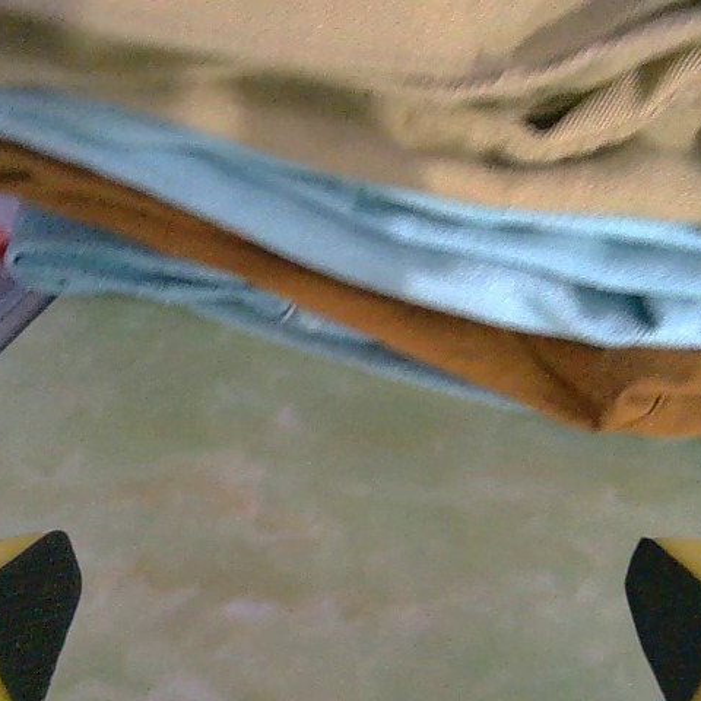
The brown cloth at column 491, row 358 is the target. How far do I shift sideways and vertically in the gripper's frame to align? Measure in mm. right: 47 millimetres, down: 26 millimetres
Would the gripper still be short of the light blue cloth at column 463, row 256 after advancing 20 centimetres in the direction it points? no
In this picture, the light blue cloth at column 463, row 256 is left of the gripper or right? right
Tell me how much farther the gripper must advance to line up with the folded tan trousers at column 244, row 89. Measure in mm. 98 millimetres
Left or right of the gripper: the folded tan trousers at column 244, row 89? left
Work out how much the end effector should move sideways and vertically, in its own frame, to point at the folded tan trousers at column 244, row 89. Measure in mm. left: 30 millimetres, up: 59 millimetres
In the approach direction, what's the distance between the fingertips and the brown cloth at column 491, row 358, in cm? 10.2 centimetres
